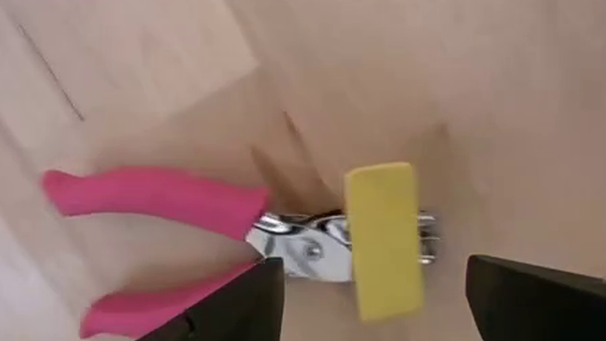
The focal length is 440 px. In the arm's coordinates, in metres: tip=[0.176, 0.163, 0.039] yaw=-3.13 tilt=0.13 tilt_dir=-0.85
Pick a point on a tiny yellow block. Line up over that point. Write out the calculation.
Tiny yellow block: at (382, 209)
Spot straight below the gripper: (381, 237)
Error right in the image: about 0.001 m
Error up in the image: about 0.009 m
Image right, in the arm's axes = (cos(yaw), sin(yaw)) = (cos(-3.13), sin(-3.13)) = (-1.000, -0.012)
Image up, in the arm's axes = (-sin(yaw), cos(yaw)) = (0.012, -1.000)
Move = error right * image right + error up * image up = 0.001 * (-1.000, -0.012) + 0.009 * (0.012, -1.000) = (-0.001, -0.009) m
Target = tip + move = (0.176, 0.163) + (-0.001, -0.009) = (0.175, 0.154) m
Length of the move = sqrt((-0.001)^2 + (-0.009)^2) = 0.009 m
Already lined up (within 0.02 m)? 0.009 < 0.02, so yes
